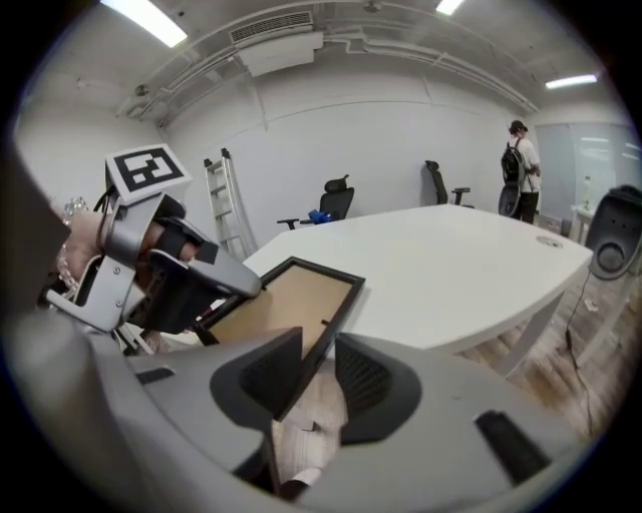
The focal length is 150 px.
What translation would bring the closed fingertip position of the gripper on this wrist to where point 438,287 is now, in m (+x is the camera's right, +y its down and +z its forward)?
(0.154, -0.011, 0.051)

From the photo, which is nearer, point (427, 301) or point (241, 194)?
point (427, 301)

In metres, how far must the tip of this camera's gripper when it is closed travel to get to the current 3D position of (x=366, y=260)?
0.195

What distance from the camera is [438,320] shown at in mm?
117

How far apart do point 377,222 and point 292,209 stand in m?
1.809

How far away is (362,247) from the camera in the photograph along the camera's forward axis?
1.090 feet

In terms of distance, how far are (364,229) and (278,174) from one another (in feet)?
6.419

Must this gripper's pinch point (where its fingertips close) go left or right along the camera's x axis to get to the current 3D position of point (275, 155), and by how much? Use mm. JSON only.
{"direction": "left", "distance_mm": 621}

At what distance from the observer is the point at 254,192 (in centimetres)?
202.7

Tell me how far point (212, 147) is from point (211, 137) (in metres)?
0.176

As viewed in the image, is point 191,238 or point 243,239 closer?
point 191,238

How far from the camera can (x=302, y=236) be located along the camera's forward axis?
0.543 m

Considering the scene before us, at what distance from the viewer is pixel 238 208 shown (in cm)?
206.2

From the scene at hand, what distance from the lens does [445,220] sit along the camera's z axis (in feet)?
1.221

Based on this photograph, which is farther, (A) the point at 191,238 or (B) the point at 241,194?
(B) the point at 241,194

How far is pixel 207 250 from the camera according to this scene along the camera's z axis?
113mm

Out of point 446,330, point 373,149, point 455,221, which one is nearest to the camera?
point 446,330

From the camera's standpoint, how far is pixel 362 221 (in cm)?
55.8

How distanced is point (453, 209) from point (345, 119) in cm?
209.2

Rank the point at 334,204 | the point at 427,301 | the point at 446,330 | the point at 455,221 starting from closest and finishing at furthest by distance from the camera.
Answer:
the point at 446,330
the point at 427,301
the point at 455,221
the point at 334,204

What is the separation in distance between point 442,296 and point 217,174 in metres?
2.744

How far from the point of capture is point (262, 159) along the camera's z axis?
6.127 ft

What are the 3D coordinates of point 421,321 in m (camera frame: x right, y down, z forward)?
(0.099, 0.066, 0.124)

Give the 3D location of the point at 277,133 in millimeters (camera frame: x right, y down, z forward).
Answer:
(-598, -1677, 1741)

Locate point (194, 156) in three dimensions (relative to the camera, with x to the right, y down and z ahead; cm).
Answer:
(-204.5, -157.5, 176.6)

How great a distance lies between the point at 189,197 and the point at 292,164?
72.66 inches
